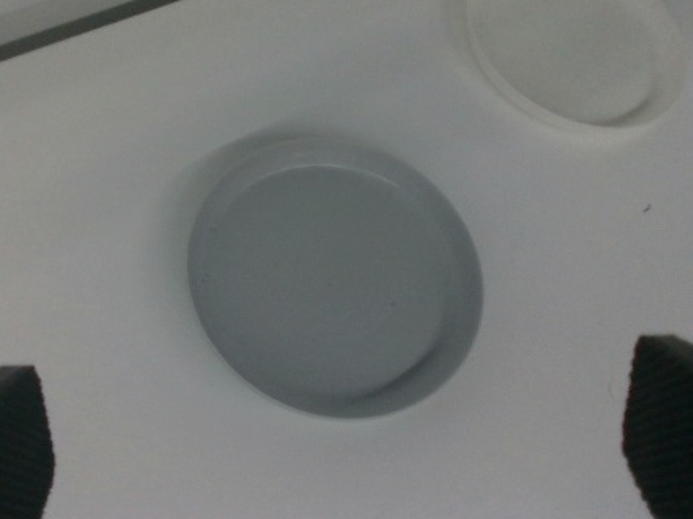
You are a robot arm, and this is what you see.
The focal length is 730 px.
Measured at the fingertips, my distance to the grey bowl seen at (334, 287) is 337 millimeters.
